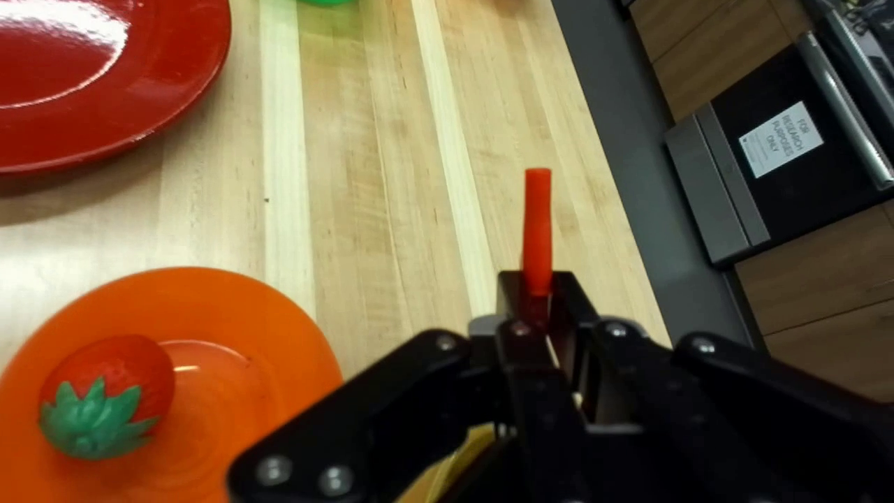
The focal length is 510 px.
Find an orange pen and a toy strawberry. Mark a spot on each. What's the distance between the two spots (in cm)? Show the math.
Orange pen: pixel (537, 230), depth ~ 16.6 cm
Toy strawberry: pixel (140, 364), depth ~ 18.7 cm
Offset in the image plane ~ 14.8 cm
Depth offset = 18.7 - 16.6 = 2.1 cm
Straight-line distance = sqrt(offset in the image plane**2 + depth offset**2) = sqrt(14.8**2 + 2.1**2) = 14.9 cm
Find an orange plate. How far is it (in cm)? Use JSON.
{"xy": [279, 334], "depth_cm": 23.0}
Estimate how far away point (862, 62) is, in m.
1.700
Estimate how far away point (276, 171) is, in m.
0.304
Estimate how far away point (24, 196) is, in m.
0.231
